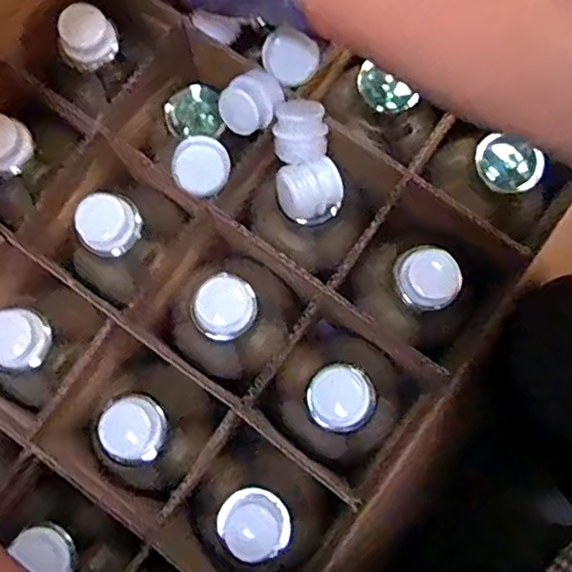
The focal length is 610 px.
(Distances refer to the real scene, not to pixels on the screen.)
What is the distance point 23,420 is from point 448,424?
1.141 feet

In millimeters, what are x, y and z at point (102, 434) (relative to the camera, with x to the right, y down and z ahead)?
(-134, 108, 440)

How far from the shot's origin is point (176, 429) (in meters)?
0.521

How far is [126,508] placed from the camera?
46.9cm

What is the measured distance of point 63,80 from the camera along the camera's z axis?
0.528m

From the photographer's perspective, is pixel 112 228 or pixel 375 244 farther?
pixel 375 244

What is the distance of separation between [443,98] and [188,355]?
0.949ft

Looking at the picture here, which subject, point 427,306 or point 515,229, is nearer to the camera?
point 427,306

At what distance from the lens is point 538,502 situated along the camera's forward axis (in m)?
0.478

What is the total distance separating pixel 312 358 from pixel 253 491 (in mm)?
126

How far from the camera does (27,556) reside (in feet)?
1.346

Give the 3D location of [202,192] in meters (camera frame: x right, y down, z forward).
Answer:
(-0.064, -0.071, 0.461)

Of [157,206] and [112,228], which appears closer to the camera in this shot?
[112,228]

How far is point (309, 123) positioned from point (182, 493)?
0.292 meters

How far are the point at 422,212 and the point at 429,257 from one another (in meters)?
0.070

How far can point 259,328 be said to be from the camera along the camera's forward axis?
51.1cm

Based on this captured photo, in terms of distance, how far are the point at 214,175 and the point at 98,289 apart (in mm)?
163

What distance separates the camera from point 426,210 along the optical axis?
0.522 meters

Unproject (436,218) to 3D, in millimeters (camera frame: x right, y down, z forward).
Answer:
(130, -58, 521)

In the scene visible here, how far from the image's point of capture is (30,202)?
0.537 metres

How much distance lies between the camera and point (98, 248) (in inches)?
18.75
